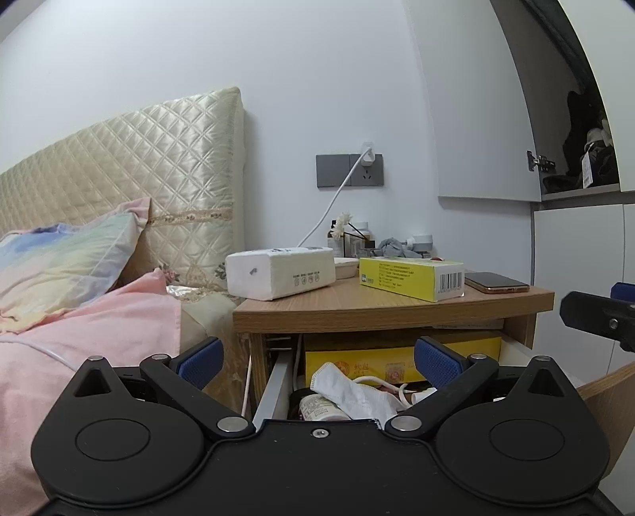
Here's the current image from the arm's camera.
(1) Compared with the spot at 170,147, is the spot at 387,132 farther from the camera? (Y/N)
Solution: Y
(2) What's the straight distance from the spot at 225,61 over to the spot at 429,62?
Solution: Somewhere around 58.9 centimeters.
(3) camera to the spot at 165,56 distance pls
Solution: About 67.0 centimeters from the camera.
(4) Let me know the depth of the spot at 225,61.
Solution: I'd say 67.9 centimeters.
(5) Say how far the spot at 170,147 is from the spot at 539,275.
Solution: Around 104.0 centimeters, point to point.
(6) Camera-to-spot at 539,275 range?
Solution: It's 69.5 centimeters away.
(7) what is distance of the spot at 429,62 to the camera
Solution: 65.4 centimeters from the camera.
